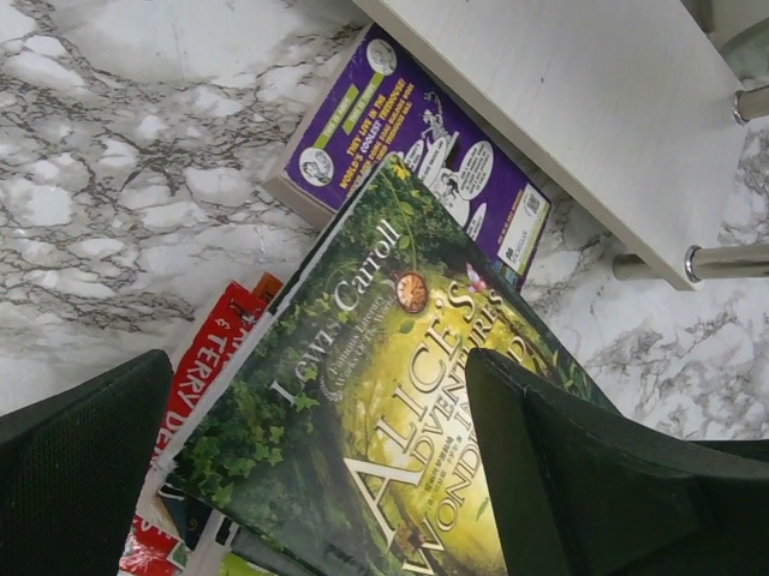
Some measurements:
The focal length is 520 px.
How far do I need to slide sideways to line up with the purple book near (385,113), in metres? About 0.04 m right.
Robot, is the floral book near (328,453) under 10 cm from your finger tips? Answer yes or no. Yes.
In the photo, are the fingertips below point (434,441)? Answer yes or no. No.
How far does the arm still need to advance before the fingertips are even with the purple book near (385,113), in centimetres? 22 cm from the fingertips.
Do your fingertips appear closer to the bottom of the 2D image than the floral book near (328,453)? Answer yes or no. No.
